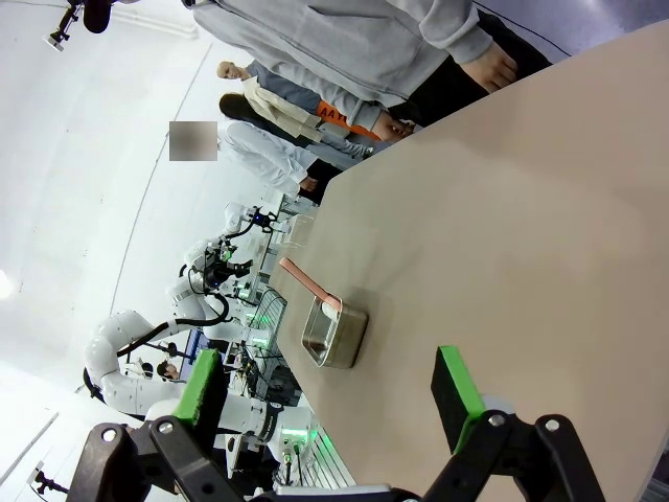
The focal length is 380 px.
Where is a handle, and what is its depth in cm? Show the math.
Pixel: (284, 261)
Edges: (280, 259), (341, 310)
Size in pixels = √((341 - 280)² + (310 - 259)²) = 80 px
True size ≈ 14.5 cm
Distance from the camera = focal length · true size / size in pixels = 380 · 14.5 / 80 = 68.9 cm
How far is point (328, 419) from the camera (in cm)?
65.6
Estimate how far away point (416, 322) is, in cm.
50.3
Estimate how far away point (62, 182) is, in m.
3.458
